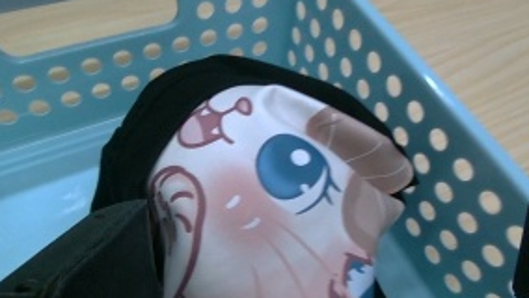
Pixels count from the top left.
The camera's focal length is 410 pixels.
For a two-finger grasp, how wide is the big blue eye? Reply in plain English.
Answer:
The width across the big blue eye works out to 0.8 in.
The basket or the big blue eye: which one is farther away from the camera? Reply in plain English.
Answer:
Ranking the basket and the big blue eye by depth, the farther comes out as the basket.
